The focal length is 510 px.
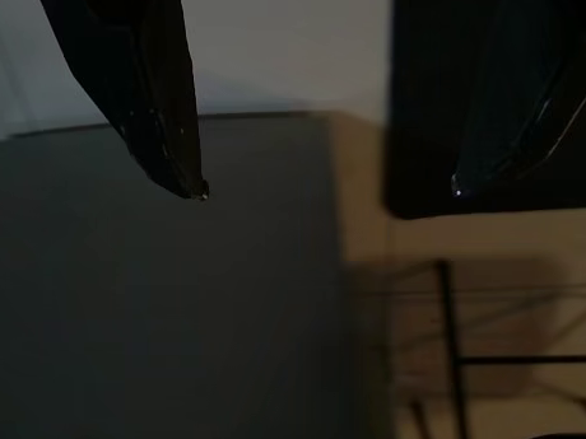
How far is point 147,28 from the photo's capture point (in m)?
0.07

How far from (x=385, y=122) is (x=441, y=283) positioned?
295 mm

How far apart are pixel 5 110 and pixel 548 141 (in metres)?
0.85

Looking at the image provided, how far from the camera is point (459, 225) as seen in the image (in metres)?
0.84

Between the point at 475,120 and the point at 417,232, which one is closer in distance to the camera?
the point at 475,120

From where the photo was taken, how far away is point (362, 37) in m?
0.69

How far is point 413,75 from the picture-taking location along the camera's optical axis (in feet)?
2.32

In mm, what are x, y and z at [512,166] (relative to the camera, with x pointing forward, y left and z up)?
(92, -40, 10)

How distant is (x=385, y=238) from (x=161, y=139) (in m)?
0.79

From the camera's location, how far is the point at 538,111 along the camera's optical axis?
0.262ft

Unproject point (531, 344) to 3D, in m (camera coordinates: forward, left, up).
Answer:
(0.965, -0.466, -0.244)

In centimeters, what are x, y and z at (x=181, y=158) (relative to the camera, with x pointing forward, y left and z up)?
(9.1, 2.0, 1.1)

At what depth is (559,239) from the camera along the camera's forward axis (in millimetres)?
846

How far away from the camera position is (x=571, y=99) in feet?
0.26

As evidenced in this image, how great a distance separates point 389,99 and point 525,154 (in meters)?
0.67

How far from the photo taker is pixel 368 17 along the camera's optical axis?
674 millimetres

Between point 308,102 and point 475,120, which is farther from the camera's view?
point 308,102

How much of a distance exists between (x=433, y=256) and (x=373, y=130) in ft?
0.84

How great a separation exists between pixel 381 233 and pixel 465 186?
0.73 metres

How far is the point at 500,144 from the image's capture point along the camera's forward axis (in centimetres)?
9.2
